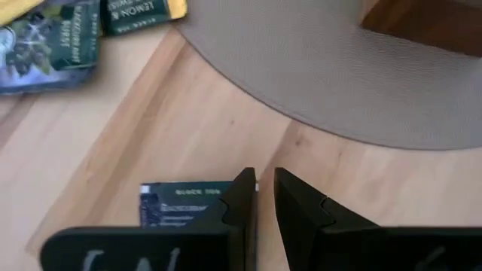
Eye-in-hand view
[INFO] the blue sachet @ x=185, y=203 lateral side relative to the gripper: Left
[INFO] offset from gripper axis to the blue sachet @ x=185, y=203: 41 mm left; 23 mm down
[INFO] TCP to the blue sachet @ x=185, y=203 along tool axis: 14 mm
